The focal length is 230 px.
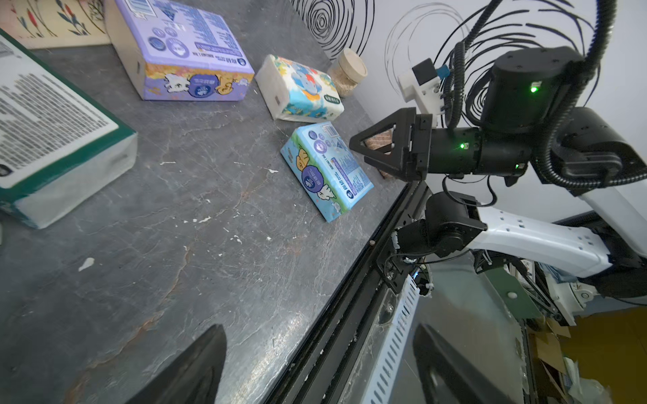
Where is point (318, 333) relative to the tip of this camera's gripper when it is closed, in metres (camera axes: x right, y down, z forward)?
(-0.004, 0.104, 0.194)

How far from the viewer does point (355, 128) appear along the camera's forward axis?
56.1 cm

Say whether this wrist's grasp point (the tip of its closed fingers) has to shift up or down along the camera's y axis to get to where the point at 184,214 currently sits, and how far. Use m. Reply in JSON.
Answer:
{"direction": "up", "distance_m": 0.040}

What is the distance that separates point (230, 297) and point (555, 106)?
37.2 centimetres

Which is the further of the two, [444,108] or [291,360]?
[444,108]

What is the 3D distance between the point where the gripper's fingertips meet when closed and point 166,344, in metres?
0.18

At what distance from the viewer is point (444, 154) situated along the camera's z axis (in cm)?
28.2

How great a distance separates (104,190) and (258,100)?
25.7 centimetres

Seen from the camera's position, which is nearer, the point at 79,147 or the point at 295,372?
the point at 79,147

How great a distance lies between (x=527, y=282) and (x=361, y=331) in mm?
661

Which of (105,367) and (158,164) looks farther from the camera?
(158,164)

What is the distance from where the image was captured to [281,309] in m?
0.27

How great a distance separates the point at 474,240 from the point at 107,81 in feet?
1.71

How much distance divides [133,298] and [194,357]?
17.3 cm

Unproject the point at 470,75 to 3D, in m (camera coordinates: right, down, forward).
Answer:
(0.354, -0.287, 0.537)

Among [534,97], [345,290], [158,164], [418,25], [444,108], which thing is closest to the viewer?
[534,97]

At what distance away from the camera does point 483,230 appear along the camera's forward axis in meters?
0.34

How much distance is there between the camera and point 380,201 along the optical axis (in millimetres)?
500

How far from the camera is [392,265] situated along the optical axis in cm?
41.0

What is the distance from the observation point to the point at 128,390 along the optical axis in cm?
17.1

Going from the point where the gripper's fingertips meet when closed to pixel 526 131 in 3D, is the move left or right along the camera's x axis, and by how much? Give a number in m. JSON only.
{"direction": "right", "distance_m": 0.214}

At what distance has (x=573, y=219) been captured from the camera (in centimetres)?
53.5

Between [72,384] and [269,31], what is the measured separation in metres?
0.60

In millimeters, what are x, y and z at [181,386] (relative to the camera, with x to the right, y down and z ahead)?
(-40, 49, 65)

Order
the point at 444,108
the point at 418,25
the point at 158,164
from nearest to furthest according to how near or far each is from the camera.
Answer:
the point at 158,164
the point at 444,108
the point at 418,25

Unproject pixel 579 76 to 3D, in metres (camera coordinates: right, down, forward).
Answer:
(0.230, -0.107, 0.201)

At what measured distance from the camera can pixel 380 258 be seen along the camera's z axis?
40.5cm
